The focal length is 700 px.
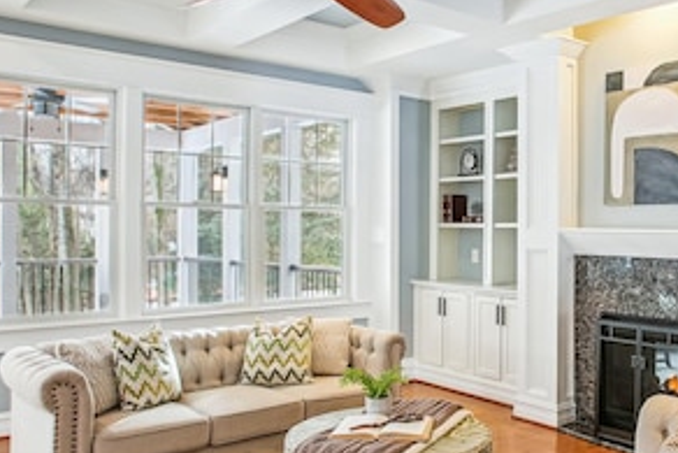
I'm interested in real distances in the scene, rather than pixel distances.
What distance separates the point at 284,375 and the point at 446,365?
223cm

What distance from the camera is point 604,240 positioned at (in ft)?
15.2

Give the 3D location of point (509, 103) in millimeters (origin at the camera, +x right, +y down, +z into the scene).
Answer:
(1491, -1065, 5880)

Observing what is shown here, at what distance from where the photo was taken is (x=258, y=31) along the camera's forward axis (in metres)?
5.03

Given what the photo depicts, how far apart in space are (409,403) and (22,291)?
10.0 ft

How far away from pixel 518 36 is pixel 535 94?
1.86 feet

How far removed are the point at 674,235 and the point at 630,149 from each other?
0.79 metres

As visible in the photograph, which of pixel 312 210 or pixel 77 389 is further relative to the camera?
pixel 312 210

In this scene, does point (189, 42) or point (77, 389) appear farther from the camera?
point (189, 42)

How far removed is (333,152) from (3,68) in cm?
258

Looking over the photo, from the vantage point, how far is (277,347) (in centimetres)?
435

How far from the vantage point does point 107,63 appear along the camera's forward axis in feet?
17.6

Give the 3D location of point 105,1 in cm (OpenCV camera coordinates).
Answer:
(-151, -151, 511)

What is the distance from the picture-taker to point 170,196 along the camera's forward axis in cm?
574

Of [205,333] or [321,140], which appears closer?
[205,333]

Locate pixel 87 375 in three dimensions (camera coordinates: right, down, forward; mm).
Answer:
(-1218, 748, 3827)

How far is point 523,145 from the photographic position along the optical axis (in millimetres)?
5210

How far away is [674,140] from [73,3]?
4.07 m

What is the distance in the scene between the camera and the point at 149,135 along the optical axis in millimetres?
5656

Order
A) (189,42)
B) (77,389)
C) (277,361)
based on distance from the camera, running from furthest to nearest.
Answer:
1. (189,42)
2. (277,361)
3. (77,389)

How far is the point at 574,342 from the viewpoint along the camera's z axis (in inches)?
194

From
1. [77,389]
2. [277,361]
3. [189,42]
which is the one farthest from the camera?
[189,42]

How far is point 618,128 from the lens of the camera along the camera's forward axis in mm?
4714
